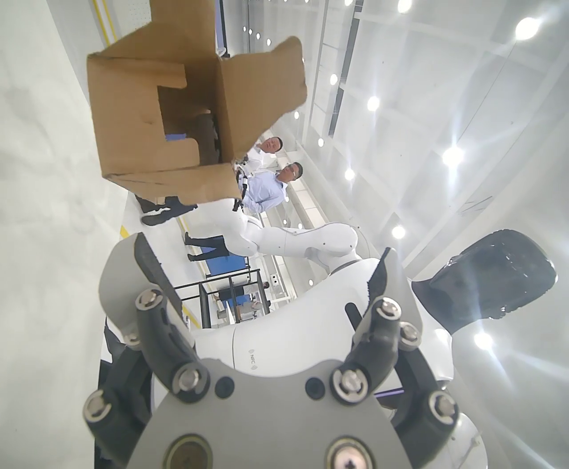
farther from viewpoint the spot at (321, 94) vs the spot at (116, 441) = The spot at (321, 94)
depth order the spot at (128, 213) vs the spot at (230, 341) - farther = The spot at (128, 213)
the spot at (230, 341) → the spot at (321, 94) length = 19.2 feet
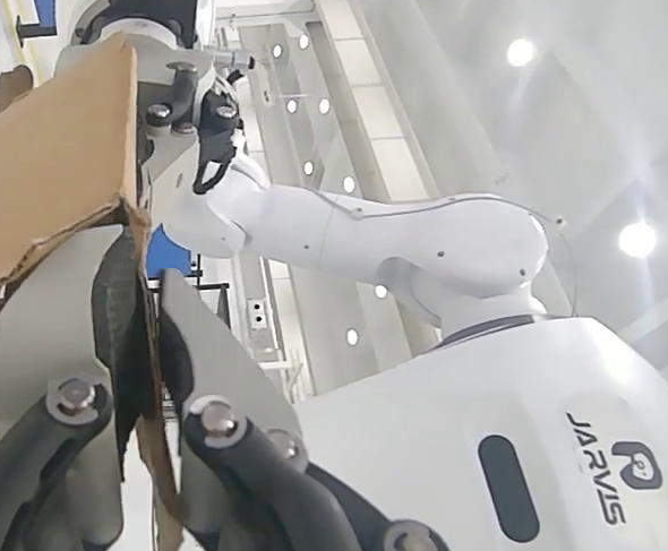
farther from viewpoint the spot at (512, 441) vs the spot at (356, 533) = The spot at (512, 441)
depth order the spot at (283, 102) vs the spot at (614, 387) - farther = The spot at (283, 102)
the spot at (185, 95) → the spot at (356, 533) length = 0.6 feet
